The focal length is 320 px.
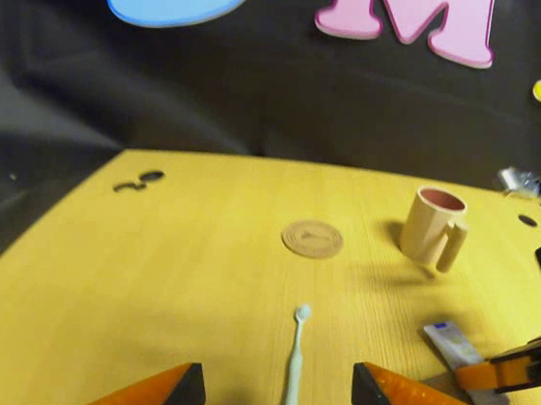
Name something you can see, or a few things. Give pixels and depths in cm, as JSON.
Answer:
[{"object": "toothpaste", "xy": [457, 349], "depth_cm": 25.6}, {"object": "yellow wooden desktop", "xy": [128, 292], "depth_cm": 32.4}, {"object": "cup", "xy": [433, 226], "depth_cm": 36.5}, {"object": "toothbrush", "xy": [293, 379], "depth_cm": 23.9}]

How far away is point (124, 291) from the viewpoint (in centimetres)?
32.3

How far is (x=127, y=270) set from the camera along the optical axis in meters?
0.356

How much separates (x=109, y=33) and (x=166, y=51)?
0.456ft

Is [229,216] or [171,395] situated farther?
[229,216]

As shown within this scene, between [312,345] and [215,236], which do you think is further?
[215,236]

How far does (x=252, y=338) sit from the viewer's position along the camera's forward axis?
282 millimetres

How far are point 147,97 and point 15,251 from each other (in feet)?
1.393

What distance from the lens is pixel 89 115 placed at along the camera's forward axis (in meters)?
0.589

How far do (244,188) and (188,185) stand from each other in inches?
4.26

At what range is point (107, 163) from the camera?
660 mm

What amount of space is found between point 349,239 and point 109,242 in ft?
1.166

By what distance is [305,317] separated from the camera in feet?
1.022

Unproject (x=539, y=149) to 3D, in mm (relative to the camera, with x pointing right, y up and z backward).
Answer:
(661, 175, -547)

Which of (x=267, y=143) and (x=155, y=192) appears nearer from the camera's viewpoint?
(x=155, y=192)

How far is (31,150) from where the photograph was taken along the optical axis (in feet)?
1.847

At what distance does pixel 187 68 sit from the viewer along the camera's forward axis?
21.31 inches

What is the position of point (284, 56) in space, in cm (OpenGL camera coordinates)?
(2.2, 30.8, -51.6)
